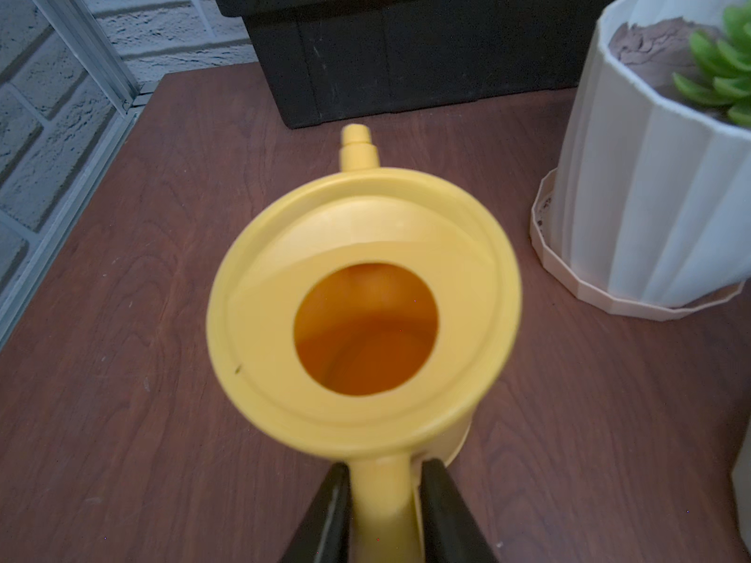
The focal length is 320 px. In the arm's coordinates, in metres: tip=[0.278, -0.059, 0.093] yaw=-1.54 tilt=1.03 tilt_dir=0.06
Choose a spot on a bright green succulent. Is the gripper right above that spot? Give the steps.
Bright green succulent: pixel (749, 75)
Where the gripper would land: (389, 471)
Error right in the picture ≈ 0.143 m
Error up in the picture ≈ 0.124 m
Picture right, in the arm's axes = (cos(yaw), sin(yaw)) = (cos(-1.54), sin(-1.54)) = (0.031, -1.000)
Picture up, in the arm's axes = (-sin(yaw), cos(yaw)) = (1.000, 0.031)
Move = error right * picture right + error up * picture up = 0.143 * (0.031, -1.000) + 0.124 * (1.000, 0.031) = (0.128, -0.139) m
Goal = tip + move = (0.278, -0.059) + (0.128, -0.139) = (0.406, -0.198) m
Length of the move = sqrt(0.128^2 + (-0.139)^2) = 0.189 m
Lined up (within 0.02 m)? 0.189 >= 0.02, so no
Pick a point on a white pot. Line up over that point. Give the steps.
White pot: pixel (689, 203)
Where the gripper would land: (389, 471)
Error right in the picture ≈ 0.120 m
Error up in the picture ≈ 0.086 m
Picture right, in the arm's axes = (cos(yaw), sin(yaw)) = (cos(-1.54), sin(-1.54)) = (0.031, -1.000)
Picture up, in the arm's axes = (-sin(yaw), cos(yaw)) = (1.000, 0.031)
Move = error right * picture right + error up * picture up = 0.120 * (0.031, -1.000) + 0.086 * (1.000, 0.031) = (0.090, -0.117) m
Goal = tip + move = (0.278, -0.059) + (0.090, -0.117) = (0.368, -0.176) m
Length of the move = sqrt(0.090^2 + (-0.117)^2) = 0.148 m
Lined up to begin with (within 0.02 m)? 0.148 >= 0.02, so no
